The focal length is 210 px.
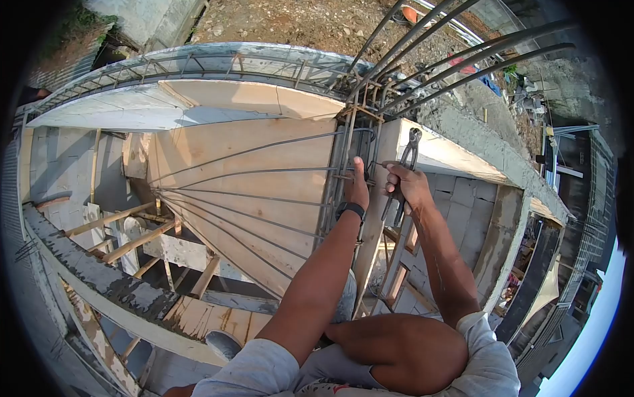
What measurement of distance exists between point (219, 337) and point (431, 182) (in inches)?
61.55

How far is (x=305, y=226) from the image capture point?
682 mm

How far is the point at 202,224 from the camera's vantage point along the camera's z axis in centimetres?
109.1

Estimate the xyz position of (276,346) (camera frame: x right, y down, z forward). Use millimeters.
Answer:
(-53, 192, 213)

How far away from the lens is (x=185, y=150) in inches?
48.35

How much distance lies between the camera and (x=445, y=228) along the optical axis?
0.34 metres

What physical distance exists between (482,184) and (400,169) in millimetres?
898

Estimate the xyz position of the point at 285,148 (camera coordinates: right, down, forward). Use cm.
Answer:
(-11.3, -18.2, 72.5)

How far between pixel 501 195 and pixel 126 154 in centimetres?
407.2

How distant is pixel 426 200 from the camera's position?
13.96 inches

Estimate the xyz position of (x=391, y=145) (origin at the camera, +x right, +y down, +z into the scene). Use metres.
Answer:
(0.191, -0.136, 0.492)

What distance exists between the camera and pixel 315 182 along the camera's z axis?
65.2 centimetres

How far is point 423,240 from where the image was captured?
36.1cm

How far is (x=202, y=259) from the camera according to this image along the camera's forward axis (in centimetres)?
165.0

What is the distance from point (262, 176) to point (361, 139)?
0.40 m

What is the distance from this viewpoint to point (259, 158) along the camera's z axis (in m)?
0.80
